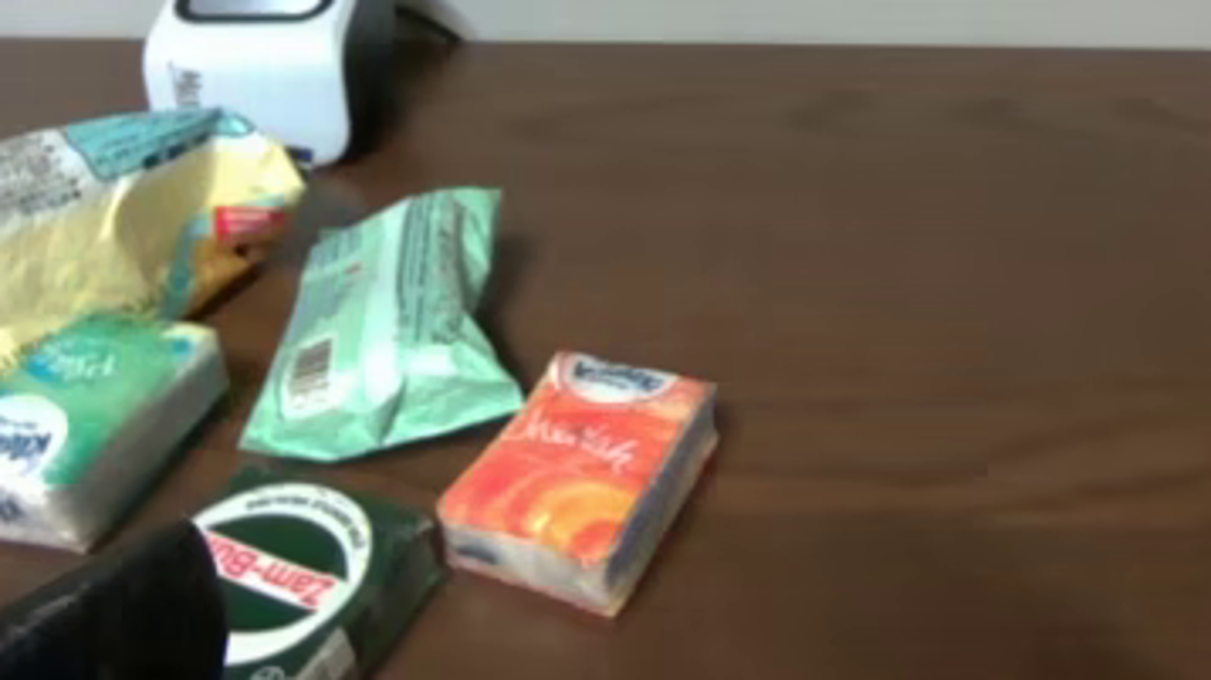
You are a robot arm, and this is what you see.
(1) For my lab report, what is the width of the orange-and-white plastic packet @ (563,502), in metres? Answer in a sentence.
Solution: The width across the orange-and-white plastic packet @ (563,502) works out to 0.052 metres.
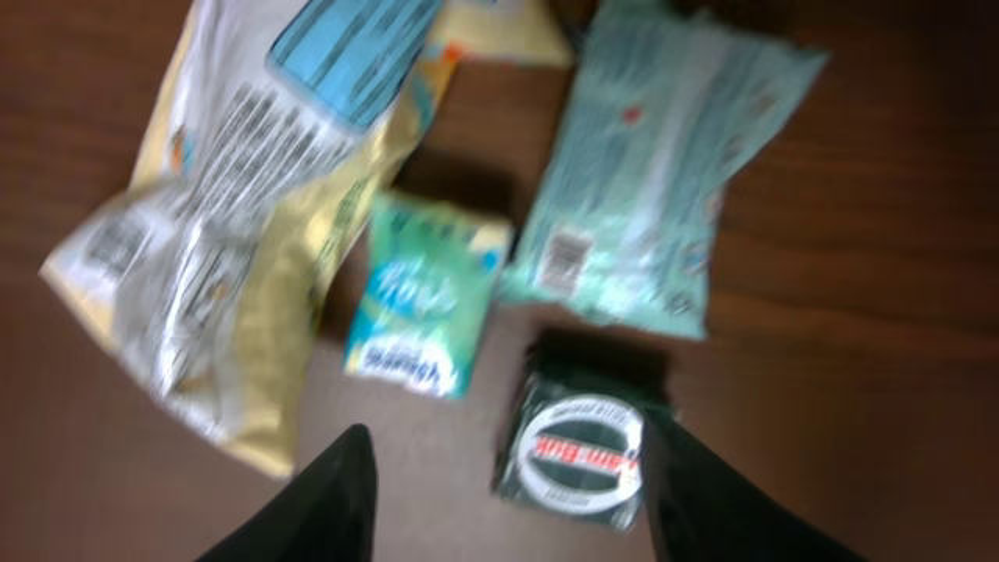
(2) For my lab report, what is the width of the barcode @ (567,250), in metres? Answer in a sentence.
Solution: The width across the barcode @ (567,250) works out to 0.015 metres.
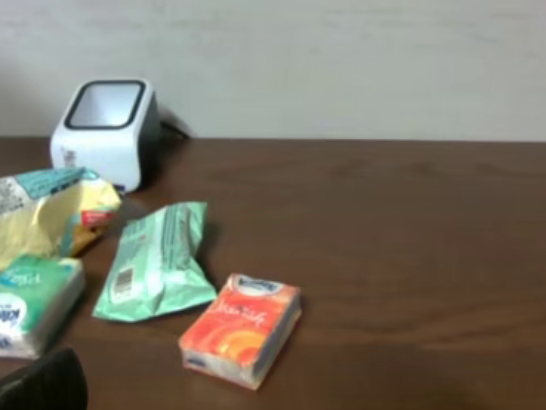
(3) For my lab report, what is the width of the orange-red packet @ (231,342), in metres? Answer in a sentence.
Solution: The width across the orange-red packet @ (231,342) works out to 0.052 metres.
